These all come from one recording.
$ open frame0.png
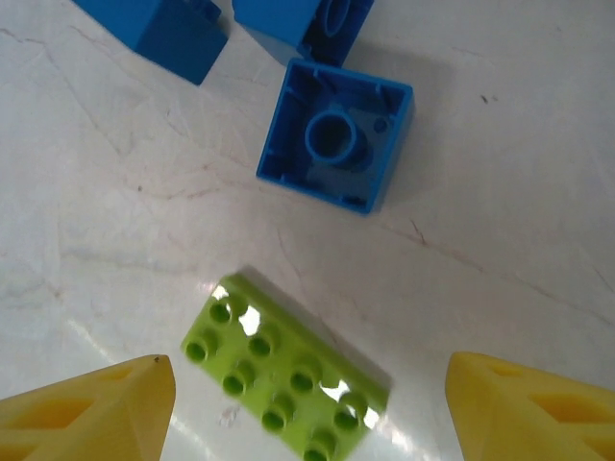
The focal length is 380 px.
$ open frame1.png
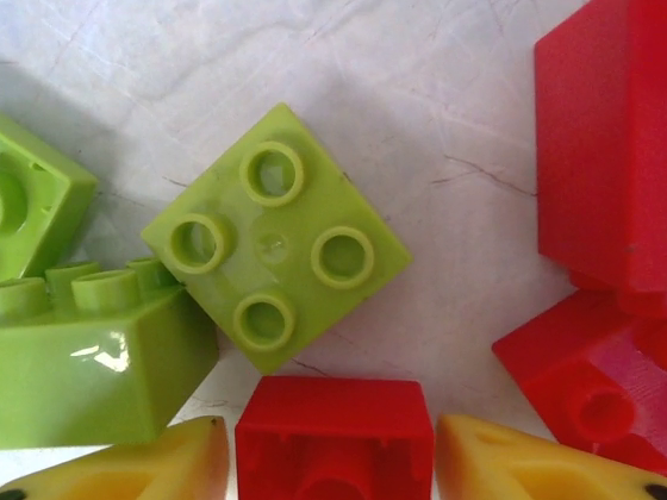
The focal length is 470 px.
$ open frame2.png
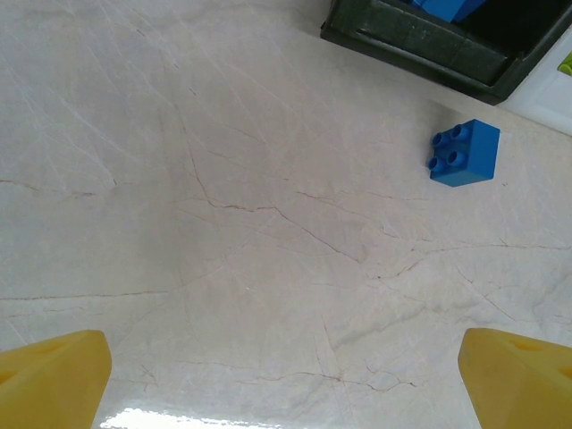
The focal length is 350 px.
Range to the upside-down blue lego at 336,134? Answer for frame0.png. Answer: roughly 0.106 meters
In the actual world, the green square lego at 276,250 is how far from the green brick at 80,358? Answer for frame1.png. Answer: roughly 0.032 meters
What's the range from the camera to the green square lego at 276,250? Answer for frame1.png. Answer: roughly 0.073 meters
